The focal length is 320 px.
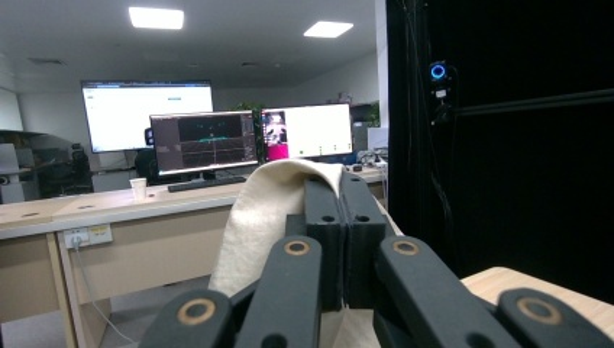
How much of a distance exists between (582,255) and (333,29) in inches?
171.29

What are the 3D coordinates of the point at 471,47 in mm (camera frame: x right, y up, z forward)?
(704, 543, 1329)

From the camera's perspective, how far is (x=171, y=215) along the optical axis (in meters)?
1.479

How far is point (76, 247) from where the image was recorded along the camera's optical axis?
4.363 feet

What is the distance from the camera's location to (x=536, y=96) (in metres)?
1.136

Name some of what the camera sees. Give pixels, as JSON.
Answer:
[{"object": "cream-coloured fabric", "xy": [267, 210]}]

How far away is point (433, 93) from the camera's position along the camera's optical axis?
145.5 cm

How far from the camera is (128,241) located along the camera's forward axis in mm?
1417

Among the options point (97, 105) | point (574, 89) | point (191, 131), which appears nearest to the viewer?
point (574, 89)

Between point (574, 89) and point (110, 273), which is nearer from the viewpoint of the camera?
point (574, 89)

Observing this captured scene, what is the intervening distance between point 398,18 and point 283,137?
0.979 m

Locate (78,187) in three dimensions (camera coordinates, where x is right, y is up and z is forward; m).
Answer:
(-3.653, -0.213, 5.003)

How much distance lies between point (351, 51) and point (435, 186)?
15.240 feet

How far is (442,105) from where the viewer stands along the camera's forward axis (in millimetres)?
1434

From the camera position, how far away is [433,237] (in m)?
1.558

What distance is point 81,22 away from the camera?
3820 millimetres

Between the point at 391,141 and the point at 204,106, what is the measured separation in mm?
4048

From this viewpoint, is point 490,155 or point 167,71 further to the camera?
point 167,71
